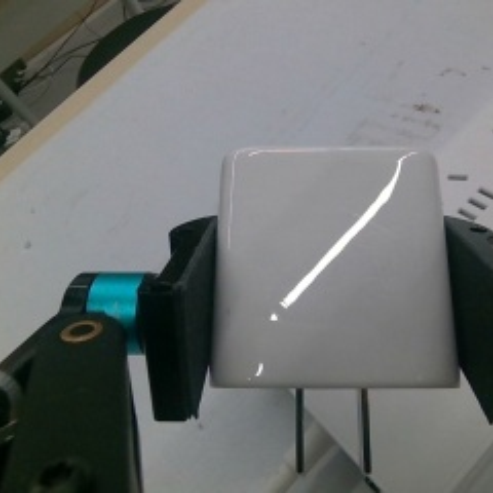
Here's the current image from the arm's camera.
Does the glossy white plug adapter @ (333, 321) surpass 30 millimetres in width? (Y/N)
Y
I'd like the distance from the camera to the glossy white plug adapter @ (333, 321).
about 7.6 centimetres
